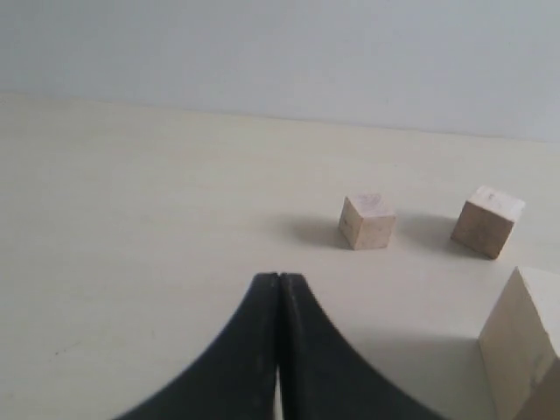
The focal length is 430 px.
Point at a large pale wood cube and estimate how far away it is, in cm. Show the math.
Position in the image: (491, 213)
Edges: (473, 248), (501, 192)
Size in the image = sqrt((501 - 473)**2 + (248 - 192)**2) = 63 px
True size ~ 6.8 cm
Depth = focal length * true size / size in the image = 430 * 6.8 / 63 = 46.4 cm
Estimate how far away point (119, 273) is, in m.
0.369
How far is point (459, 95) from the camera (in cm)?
66.9
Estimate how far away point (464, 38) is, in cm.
61.7
